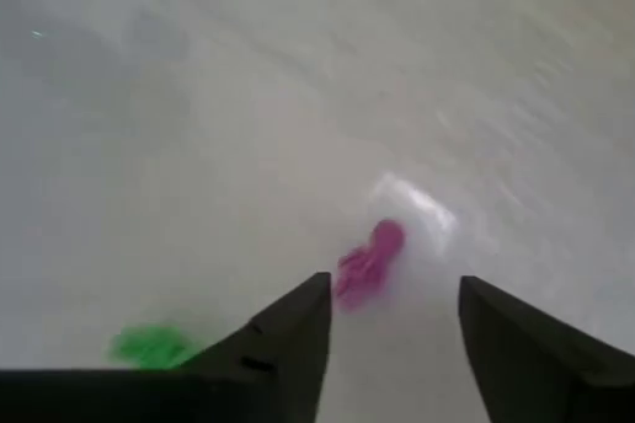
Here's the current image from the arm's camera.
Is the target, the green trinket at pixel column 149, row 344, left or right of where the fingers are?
left

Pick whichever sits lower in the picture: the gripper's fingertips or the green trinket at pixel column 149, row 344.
the green trinket at pixel column 149, row 344

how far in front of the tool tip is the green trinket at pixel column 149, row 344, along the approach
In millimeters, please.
24

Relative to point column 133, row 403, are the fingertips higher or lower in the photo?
higher

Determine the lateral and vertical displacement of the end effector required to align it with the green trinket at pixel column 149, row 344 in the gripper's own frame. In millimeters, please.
left 87, down 37

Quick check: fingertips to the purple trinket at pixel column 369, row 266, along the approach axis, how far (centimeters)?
4

